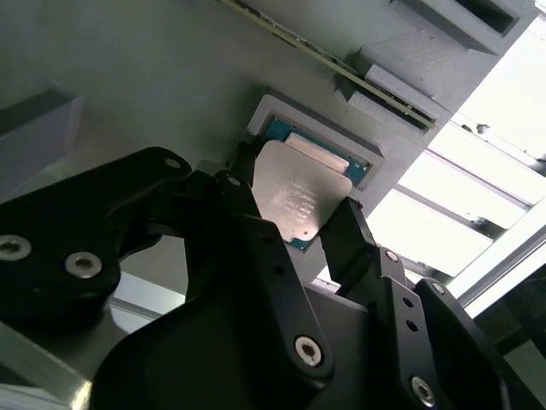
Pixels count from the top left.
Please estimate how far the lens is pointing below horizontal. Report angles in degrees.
58°.
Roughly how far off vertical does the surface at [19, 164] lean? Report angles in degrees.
1°.
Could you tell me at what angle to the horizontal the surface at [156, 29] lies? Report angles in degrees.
0°.
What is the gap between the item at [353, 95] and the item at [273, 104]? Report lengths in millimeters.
11 mm.
